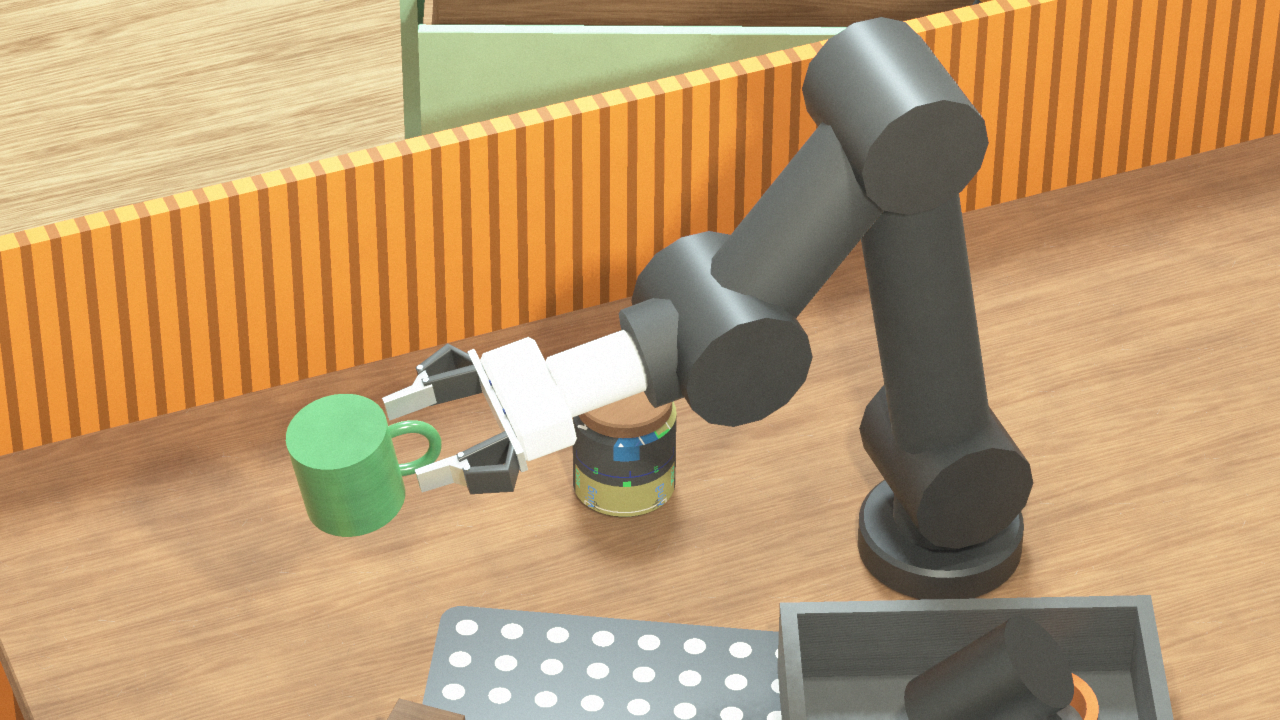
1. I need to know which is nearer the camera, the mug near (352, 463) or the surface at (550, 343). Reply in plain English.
Between the mug near (352, 463) and the surface at (550, 343), the lens is nearest to the mug near (352, 463).
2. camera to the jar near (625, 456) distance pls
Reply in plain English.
The jar near (625, 456) sits 3.63 m from the camera.
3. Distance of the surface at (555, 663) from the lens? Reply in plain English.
From where the picture was taken, the surface at (555, 663) is about 3.54 m away.
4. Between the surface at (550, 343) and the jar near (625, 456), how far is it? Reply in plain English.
The segment joining the jar near (625, 456) and the surface at (550, 343) has a length of 0.25 m.
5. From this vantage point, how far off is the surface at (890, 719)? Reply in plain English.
Relative to the camera, the surface at (890, 719) sits at a depth of 3.49 m.
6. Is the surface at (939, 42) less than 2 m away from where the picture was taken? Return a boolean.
False
